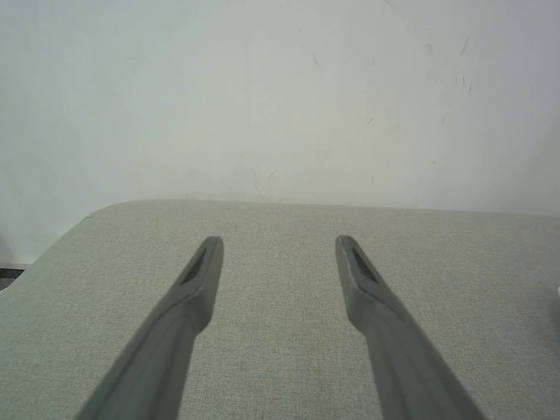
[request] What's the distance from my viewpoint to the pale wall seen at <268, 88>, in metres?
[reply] 0.542 metres
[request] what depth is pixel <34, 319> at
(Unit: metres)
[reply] 0.305 metres
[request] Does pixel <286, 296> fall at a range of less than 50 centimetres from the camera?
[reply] yep
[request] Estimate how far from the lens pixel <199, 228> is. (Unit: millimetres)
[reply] 437 millimetres
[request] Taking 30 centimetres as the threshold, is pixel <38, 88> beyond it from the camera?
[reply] yep
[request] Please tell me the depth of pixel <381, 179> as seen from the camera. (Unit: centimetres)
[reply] 63.2 centimetres
